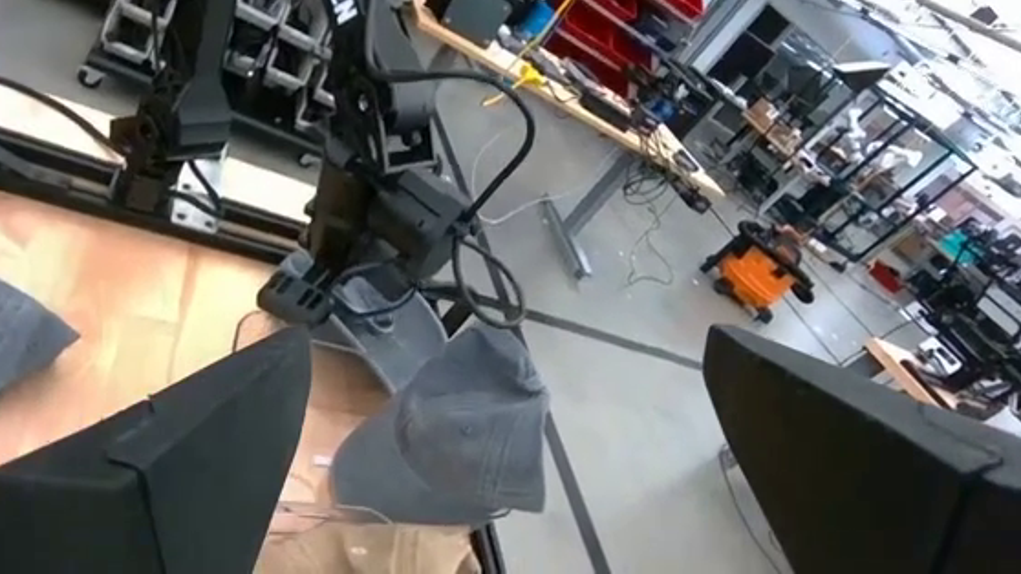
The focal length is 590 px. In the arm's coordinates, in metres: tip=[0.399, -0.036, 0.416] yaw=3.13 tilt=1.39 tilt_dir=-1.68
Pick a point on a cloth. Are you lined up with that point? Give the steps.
Cloth: at (337, 547)
Where the gripper would land if lowered straight down: below the picture
Error right in the picture: about 0.072 m
Error up in the picture: about 0.127 m
Picture right, in the arm's axes = (cos(yaw), sin(yaw)) = (cos(3.13), sin(3.13)) = (-1.000, 0.012)
Picture up, in the arm's axes = (-sin(yaw), cos(yaw)) = (-0.012, -1.000)
Move = error right * picture right + error up * picture up = 0.072 * (-1.000, 0.012) + 0.127 * (-0.012, -1.000) = (-0.074, -0.126) m
Goal = tip + move = (0.399, -0.036) + (-0.074, -0.126) = (0.325, -0.162) m
Distance to move = sqrt((-0.074)^2 + (-0.126)^2) = 0.146 m
Lined up (within 0.02 m)? 0.146 >= 0.02, so no
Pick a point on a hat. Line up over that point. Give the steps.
Hat: at (438, 463)
Where the gripper would land if lowered straight down: below the picture
Error right in the picture: about 0.139 m
Error up in the picture: about 0.213 m
Picture right, in the arm's axes = (cos(yaw), sin(yaw)) = (cos(3.13), sin(3.13)) = (-1.000, 0.012)
Picture up, in the arm's axes = (-sin(yaw), cos(yaw)) = (-0.012, -1.000)
Move = error right * picture right + error up * picture up = 0.139 * (-1.000, 0.012) + 0.213 * (-0.012, -1.000) = (-0.142, -0.211) m
Goal = tip + move = (0.399, -0.036) + (-0.142, -0.211) = (0.257, -0.247) m
Distance to move = sqrt((-0.142)^2 + (-0.211)^2) = 0.254 m
Lined up already (within 0.02 m)? 0.254 >= 0.02, so no
